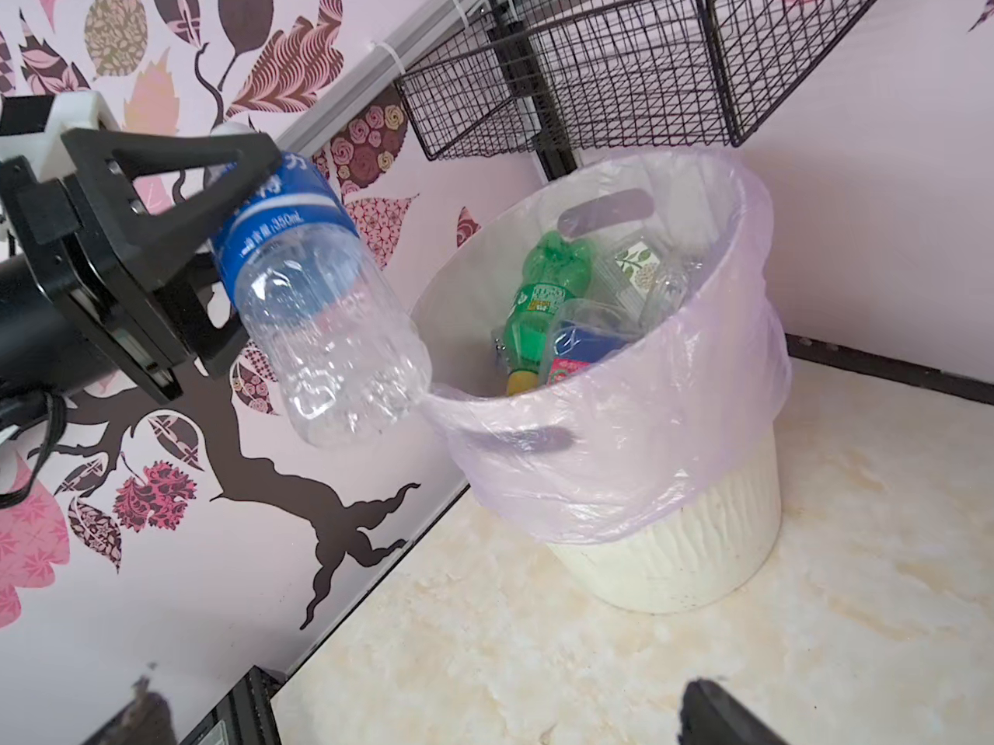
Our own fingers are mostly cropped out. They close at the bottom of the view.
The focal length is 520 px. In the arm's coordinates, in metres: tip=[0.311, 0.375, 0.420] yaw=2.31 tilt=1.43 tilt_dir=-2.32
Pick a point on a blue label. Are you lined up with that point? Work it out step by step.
Blue label: at (294, 200)
Where the gripper would land if lowered straight down: below the picture
Error right in the picture ≈ -0.028 m
Error up in the picture ≈ 0.183 m
Picture right, in the arm's axes = (cos(yaw), sin(yaw)) = (cos(2.31), sin(2.31)) = (-0.674, 0.739)
Picture up, in the arm's axes = (-sin(yaw), cos(yaw)) = (-0.739, -0.674)
Move = error right × picture right + error up × picture up = -0.028 × (-0.674, 0.739) + 0.183 × (-0.739, -0.674) = (-0.116, -0.144) m
Target = tip + move = (0.311, 0.375) + (-0.116, -0.144) = (0.195, 0.231) m
Length of the move = √((-0.116)² + (-0.144)²) = 0.185 m
Lined up (within 0.02 m)? 0.185 ≥ 0.02, so no
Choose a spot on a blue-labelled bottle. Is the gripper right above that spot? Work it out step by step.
Blue-labelled bottle: at (325, 319)
Where the gripper would land if lowered straight down: below the picture
Error right in the picture ≈ -0.031 m
Error up in the picture ≈ 0.140 m
Picture right, in the arm's axes = (cos(yaw), sin(yaw)) = (cos(2.31), sin(2.31)) = (-0.674, 0.739)
Picture up, in the arm's axes = (-sin(yaw), cos(yaw)) = (-0.739, -0.674)
Move = error right × picture right + error up × picture up = -0.031 × (-0.674, 0.739) + 0.140 × (-0.739, -0.674) = (-0.083, -0.117) m
Target = tip + move = (0.311, 0.375) + (-0.083, -0.117) = (0.228, 0.258) m
Length of the move = √((-0.083)² + (-0.117)²) = 0.143 m
Lined up (within 0.02 m)? 0.143 ≥ 0.02, so no
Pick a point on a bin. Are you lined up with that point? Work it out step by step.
Bin: at (626, 459)
Where the gripper would land if lowered straight down: below the picture
Error right in the picture ≈ 0.053 m
Error up in the picture ≈ 0.181 m
Picture right, in the arm's axes = (cos(yaw), sin(yaw)) = (cos(2.31), sin(2.31)) = (-0.674, 0.739)
Picture up, in the arm's axes = (-sin(yaw), cos(yaw)) = (-0.739, -0.674)
Move = error right × picture right + error up × picture up = 0.053 × (-0.674, 0.739) + 0.181 × (-0.739, -0.674) = (-0.169, -0.083) m
Target = tip + move = (0.311, 0.375) + (-0.169, -0.083) = (0.142, 0.292) m
Length of the move = √((-0.169)² + (-0.083)²) = 0.188 m
Lined up (within 0.02 m)? 0.188 ≥ 0.02, so no
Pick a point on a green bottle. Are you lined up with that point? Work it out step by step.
Green bottle: at (558, 265)
Where the gripper would land if lowered straight down: below the picture
Error right in the picture ≈ 0.067 m
Error up in the picture ≈ 0.399 m
Picture right, in the arm's axes = (cos(yaw), sin(yaw)) = (cos(2.31), sin(2.31)) = (-0.674, 0.739)
Picture up, in the arm's axes = (-sin(yaw), cos(yaw)) = (-0.739, -0.674)
Move = error right × picture right + error up × picture up = 0.067 × (-0.674, 0.739) + 0.399 × (-0.739, -0.674) = (-0.340, -0.219) m
Target = tip + move = (0.311, 0.375) + (-0.340, -0.219) = (-0.029, 0.156) m
Length of the move = √((-0.340)² + (-0.219)²) = 0.404 m
Lined up (within 0.02 m)? 0.404 ≥ 0.02, so no
